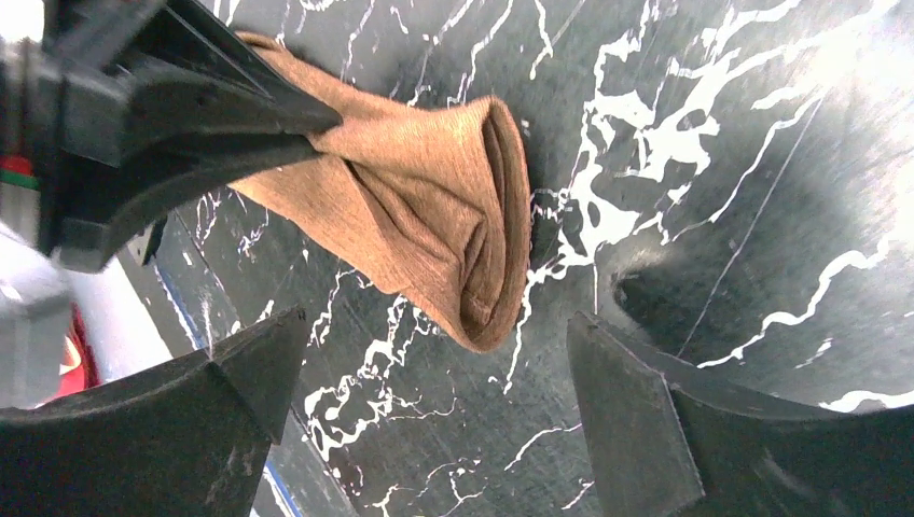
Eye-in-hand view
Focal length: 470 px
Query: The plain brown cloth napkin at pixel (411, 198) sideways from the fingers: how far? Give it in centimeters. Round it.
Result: Left: 1 cm
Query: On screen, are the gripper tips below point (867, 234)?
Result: Yes
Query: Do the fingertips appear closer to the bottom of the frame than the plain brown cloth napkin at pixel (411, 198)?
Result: Yes
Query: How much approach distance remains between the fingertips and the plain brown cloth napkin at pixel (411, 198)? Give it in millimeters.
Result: About 60 mm
